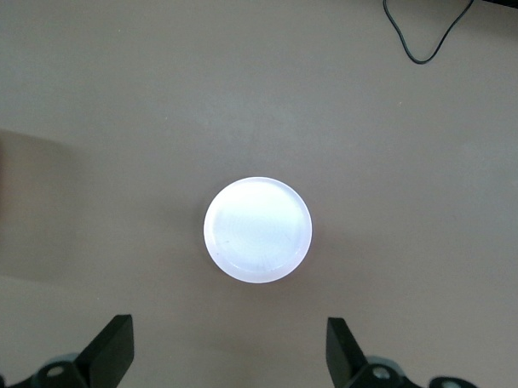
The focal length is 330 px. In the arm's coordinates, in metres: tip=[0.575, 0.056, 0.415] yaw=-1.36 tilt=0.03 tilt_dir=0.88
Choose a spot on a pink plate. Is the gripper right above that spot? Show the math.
Pink plate: at (257, 229)
Spot straight below the gripper: (251, 218)
Gap right in the image: about 0.011 m
Gap up in the image: about -0.020 m
Image right, in the arm's axes = (cos(yaw), sin(yaw)) = (cos(-1.36), sin(-1.36)) = (0.209, -0.978)
Image up, in the arm's axes = (-sin(yaw), cos(yaw)) = (0.978, 0.209)
Move = gap right * image right + gap up * image up = 0.011 * (0.209, -0.978) + (-0.020) * (0.978, 0.209) = (-0.017, -0.015) m
Target = tip + move = (0.575, 0.056) + (-0.017, -0.015) = (0.558, 0.041) m
Distance to move = sqrt((-0.017)^2 + (-0.015)^2) = 0.023 m
Lined up (within 0.02 m)? 0.023 >= 0.02, so no
